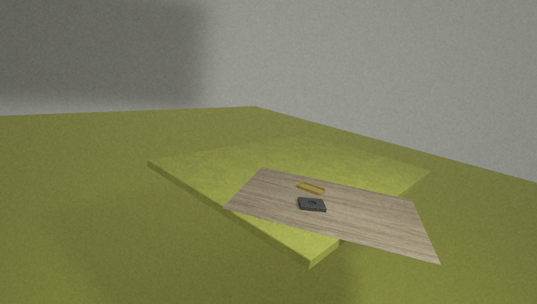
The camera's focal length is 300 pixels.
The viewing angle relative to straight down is 73°.
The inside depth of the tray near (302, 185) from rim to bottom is 0.8 cm.
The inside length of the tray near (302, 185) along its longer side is 9.3 cm.
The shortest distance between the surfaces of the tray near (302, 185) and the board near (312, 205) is 5.2 cm.
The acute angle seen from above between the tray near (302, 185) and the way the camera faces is 60°.
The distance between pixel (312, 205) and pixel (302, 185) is 17.9 cm.
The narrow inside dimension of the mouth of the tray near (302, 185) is 4.9 cm.
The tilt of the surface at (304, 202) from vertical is 89°.
